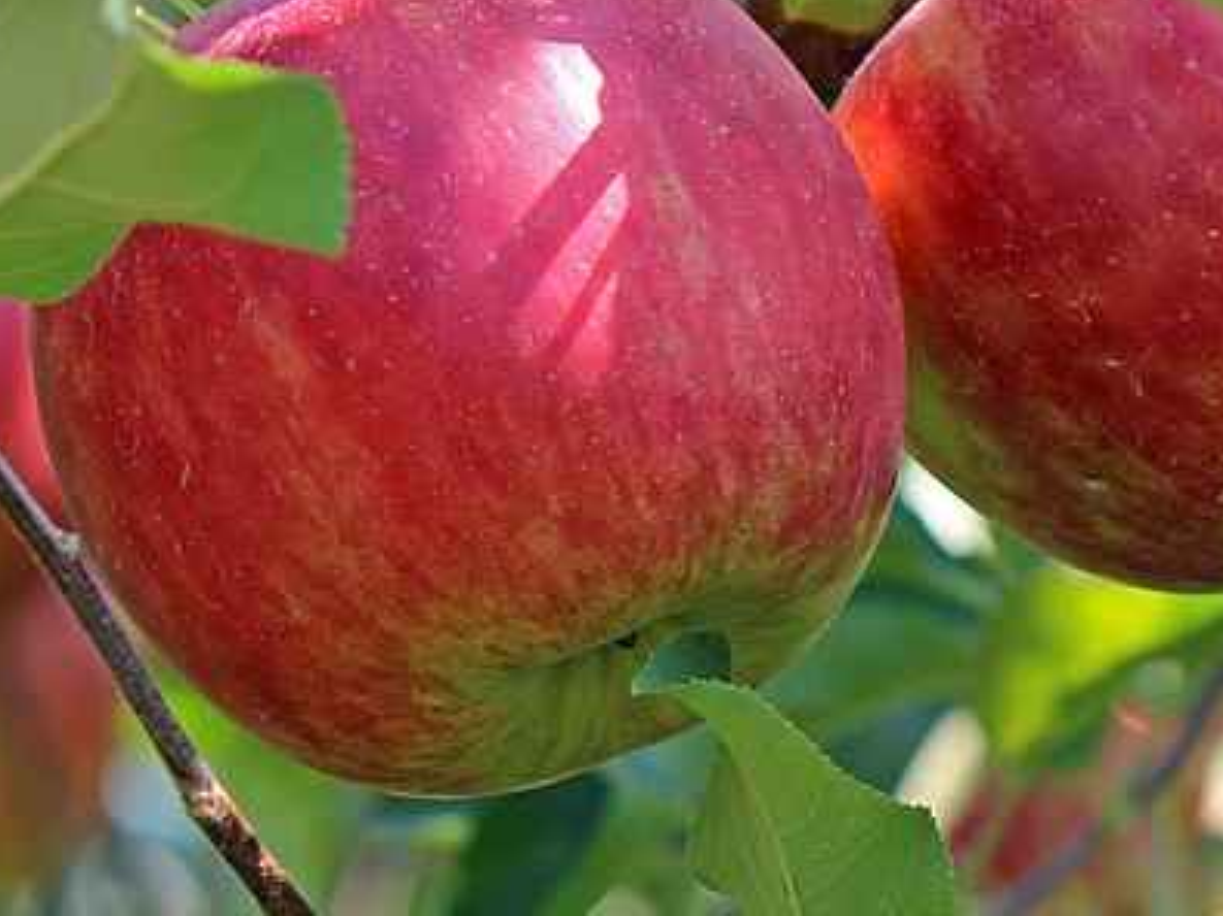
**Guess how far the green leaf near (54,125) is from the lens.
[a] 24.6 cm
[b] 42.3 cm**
b

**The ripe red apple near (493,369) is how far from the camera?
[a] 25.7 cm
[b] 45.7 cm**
b

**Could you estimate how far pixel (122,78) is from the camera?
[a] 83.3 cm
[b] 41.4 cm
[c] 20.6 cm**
b

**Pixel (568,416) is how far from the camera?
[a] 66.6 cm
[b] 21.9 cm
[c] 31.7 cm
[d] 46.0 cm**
d

